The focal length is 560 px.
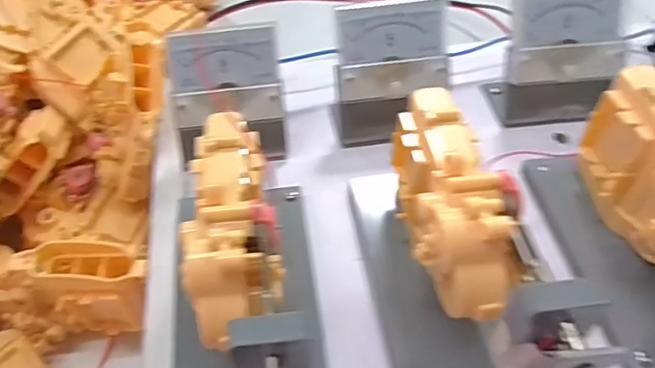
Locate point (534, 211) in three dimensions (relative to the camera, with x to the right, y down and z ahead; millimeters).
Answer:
(110, 13, 319)

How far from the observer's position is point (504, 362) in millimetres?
231

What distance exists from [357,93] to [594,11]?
143mm

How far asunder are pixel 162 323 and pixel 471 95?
9.46 inches

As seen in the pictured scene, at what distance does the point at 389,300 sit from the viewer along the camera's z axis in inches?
10.97

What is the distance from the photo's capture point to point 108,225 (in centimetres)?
37.5

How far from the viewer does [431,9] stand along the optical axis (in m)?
0.32

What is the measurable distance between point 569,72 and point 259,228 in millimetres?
221

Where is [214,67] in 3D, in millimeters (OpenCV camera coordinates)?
(-64, -66, 305)

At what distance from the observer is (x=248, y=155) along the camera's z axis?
0.25 metres

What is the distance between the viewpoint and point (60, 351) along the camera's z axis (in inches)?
13.09

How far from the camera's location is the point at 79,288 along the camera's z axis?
28.7 cm

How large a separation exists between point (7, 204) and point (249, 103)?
176 mm

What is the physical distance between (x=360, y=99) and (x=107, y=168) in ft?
0.54

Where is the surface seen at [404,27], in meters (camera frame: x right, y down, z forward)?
(0.043, -0.090, 0.318)

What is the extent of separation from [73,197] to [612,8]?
0.35 m

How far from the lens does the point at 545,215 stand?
31.5 cm

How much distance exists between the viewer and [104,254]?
29.6 centimetres
